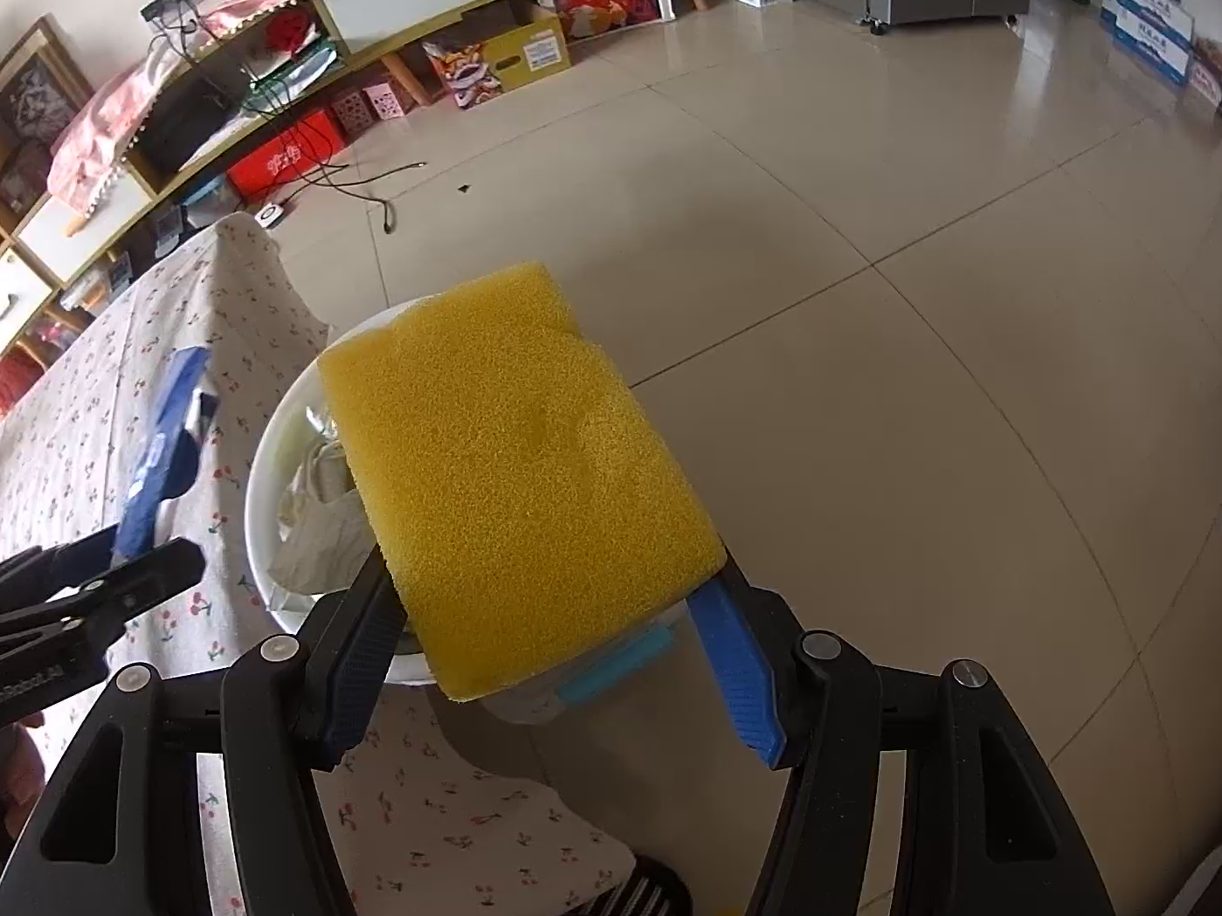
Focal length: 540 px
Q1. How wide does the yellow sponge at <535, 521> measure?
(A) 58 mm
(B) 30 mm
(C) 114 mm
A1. (A) 58 mm

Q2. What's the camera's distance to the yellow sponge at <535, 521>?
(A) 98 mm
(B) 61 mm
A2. (A) 98 mm

